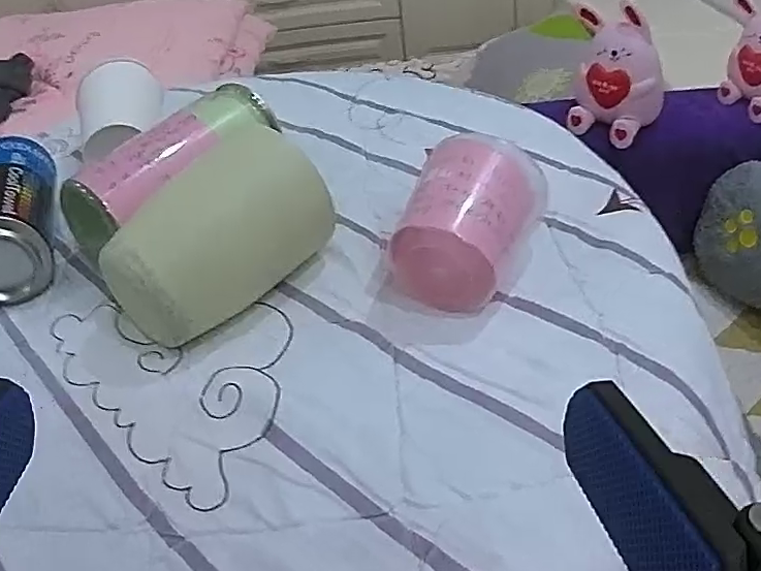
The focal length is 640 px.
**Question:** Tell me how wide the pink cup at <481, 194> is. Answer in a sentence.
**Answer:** The physical width of the pink cup at <481, 194> comes out to 5.5 cm.

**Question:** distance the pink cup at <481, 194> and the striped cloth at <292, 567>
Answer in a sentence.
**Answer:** The direct distance between the pink cup at <481, 194> and the striped cloth at <292, 567> works out to 18.0 cm.

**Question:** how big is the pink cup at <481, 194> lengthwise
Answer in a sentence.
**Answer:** The object referred to as the pink cup at <481, 194> is roughly 8.7 cm long.

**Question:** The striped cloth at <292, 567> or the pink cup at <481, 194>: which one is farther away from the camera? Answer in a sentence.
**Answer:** Depth comparison of the striped cloth at <292, 567> and the pink cup at <481, 194>: the farther is the pink cup.

